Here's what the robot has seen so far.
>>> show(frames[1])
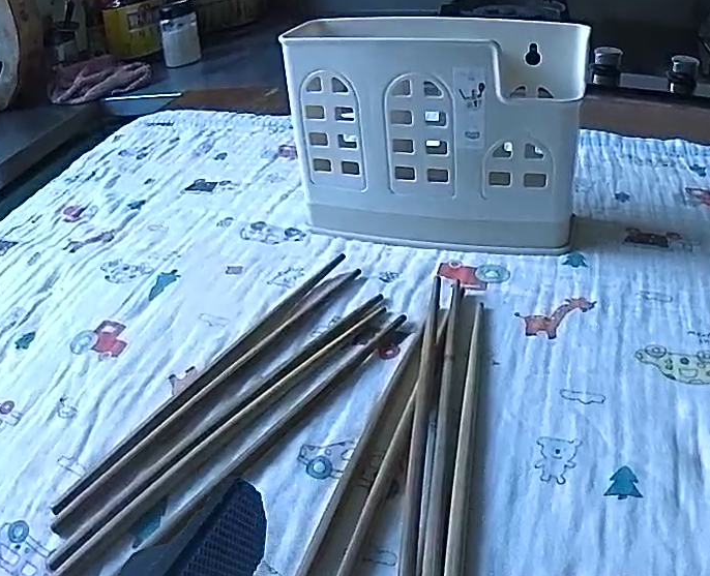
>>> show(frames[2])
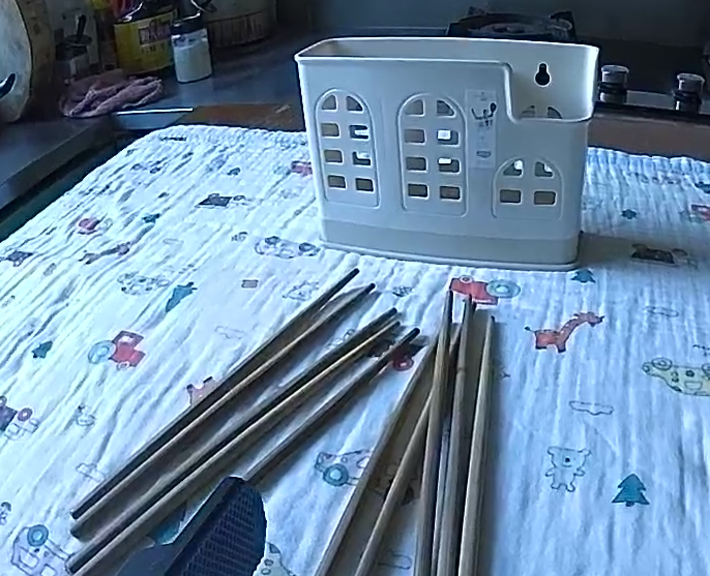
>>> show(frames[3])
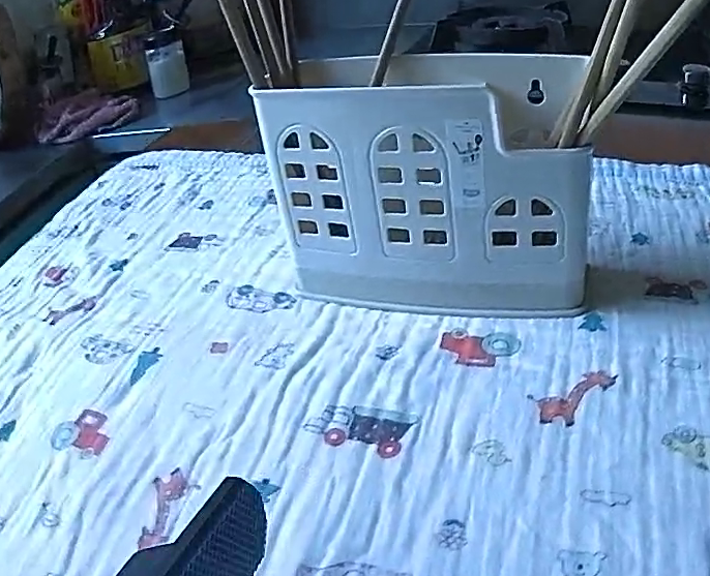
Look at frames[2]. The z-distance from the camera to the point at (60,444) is 13 inches.
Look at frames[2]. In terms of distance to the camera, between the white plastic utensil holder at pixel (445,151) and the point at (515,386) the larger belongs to the white plastic utensil holder at pixel (445,151).
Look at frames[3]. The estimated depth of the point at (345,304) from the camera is 16 inches.
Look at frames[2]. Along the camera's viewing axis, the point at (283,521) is 11 inches out.
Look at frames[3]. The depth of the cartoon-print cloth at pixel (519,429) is 12 inches.
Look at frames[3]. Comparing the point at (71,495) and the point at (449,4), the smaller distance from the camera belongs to the point at (71,495).
